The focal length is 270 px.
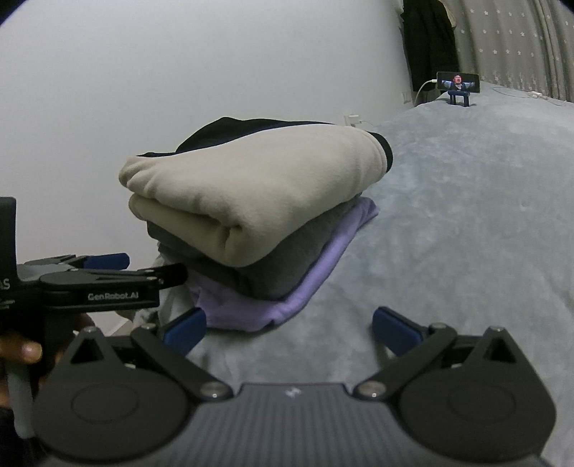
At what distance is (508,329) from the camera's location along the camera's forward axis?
0.402 feet

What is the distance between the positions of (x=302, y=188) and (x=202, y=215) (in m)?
0.058

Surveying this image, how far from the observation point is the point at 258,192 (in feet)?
0.440

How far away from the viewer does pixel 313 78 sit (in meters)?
1.141

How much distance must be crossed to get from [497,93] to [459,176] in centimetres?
108.3

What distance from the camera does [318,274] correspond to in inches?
7.73

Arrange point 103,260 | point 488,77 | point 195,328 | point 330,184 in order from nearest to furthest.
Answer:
point 195,328 < point 330,184 < point 103,260 < point 488,77

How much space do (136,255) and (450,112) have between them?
1.063 meters

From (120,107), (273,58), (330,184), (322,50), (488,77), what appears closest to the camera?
(330,184)

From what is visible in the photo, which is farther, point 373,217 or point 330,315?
point 373,217

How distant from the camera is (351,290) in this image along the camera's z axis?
19.0 centimetres

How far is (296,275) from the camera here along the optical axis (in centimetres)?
18.3

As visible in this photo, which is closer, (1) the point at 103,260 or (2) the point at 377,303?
(2) the point at 377,303

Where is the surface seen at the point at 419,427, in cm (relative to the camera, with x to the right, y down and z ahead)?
(2.6, 3.7, 4.0)

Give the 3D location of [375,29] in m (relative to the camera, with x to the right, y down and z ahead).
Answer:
(0.599, -1.580, 1.382)

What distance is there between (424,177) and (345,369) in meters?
0.261

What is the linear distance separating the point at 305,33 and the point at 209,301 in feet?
4.589

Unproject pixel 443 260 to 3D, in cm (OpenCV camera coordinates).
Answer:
(11.9, 1.0, 18.7)

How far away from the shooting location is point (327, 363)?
0.478 ft

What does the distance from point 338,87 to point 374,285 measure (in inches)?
56.49

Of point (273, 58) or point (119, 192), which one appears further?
point (273, 58)

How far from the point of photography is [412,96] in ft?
6.320

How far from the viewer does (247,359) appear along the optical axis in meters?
0.160
